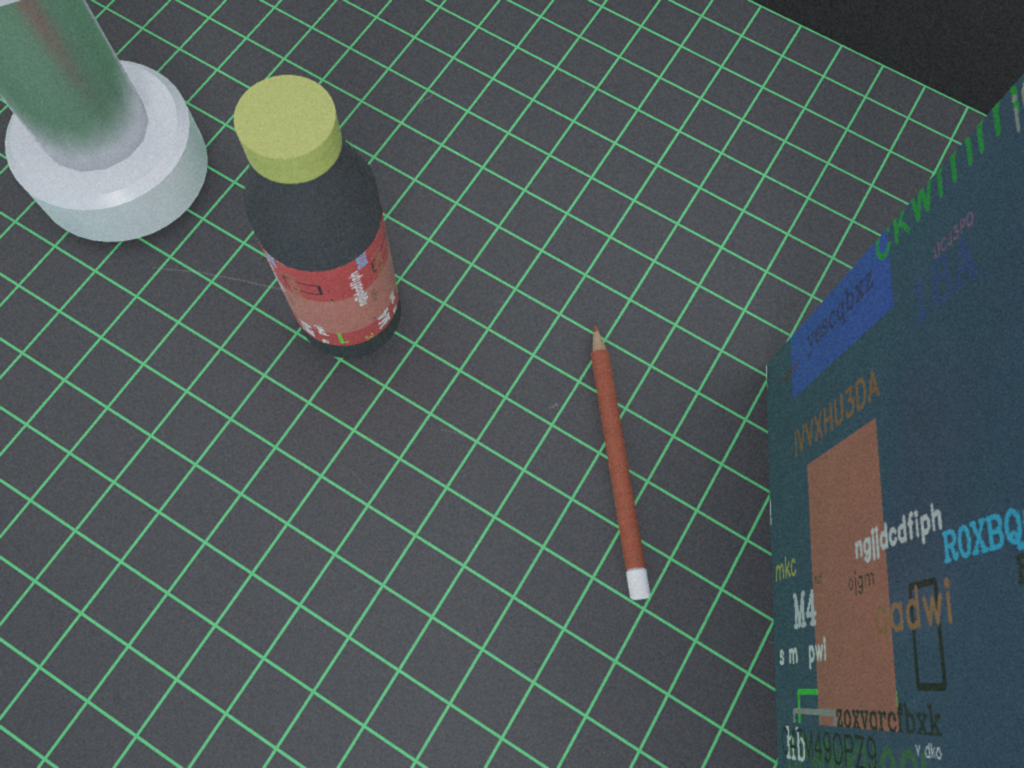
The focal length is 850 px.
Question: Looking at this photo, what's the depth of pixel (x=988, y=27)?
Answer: 65.7 cm

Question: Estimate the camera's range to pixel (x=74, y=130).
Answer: 33.9 cm

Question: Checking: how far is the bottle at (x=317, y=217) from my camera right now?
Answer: 27.6 cm

